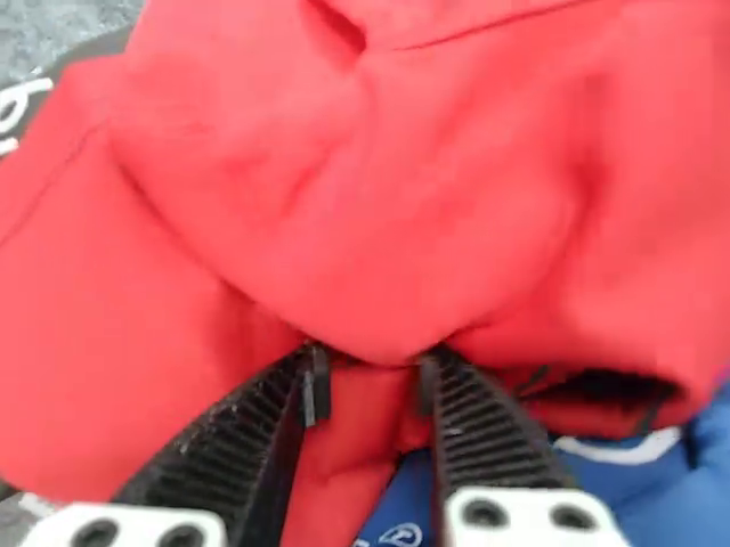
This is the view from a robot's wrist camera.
**Can you tell how far the red shirt at (342, 172) is from the camera?
A) 5.2 centimetres
B) 10.9 centimetres**
B

**Please report the distance between the lens and the point at (517, 288).
A) 60.7 centimetres
B) 11.3 centimetres
C) 34.7 centimetres
D) 19.8 centimetres**
B

**The point at (64, 464) is how far from the point at (172, 267)?
A) 7.8 centimetres
B) 5.0 centimetres**
B

**how far is it the red shirt at (342, 172) to the point at (646, 370)
A) 12.5 centimetres
B) 2.8 centimetres
C) 4.6 centimetres
D) 7.5 centimetres**
D

**Tell me the distance from the camera to the point at (366, 125).
A) 15.5 centimetres
B) 7.5 centimetres
C) 10.8 centimetres**
C

**Compute the depth of the point at (64, 464) in camera coordinates.
A) 5.4 centimetres
B) 11.6 centimetres
C) 2.6 centimetres**
B

**The point at (364, 320) is how far from the camera?
A) 11.5 centimetres
B) 20.8 centimetres**
A

